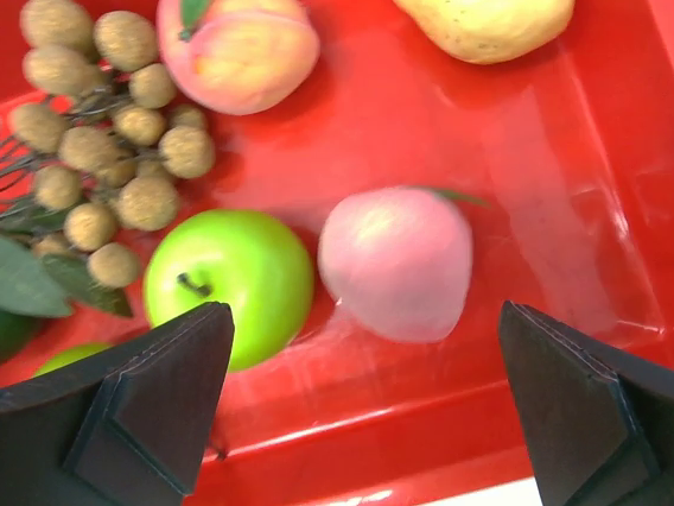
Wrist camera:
- For a viewer looking at a mirror reflection of this photo, which item sits on the left-hand side, the green apple near (237, 258) or the green fruit near (10, 331)?
- The green apple.
- If the green apple near (237, 258) were pushed straight toward the green fruit near (10, 331), which way would it move from the camera's view, left or right?
- Left.
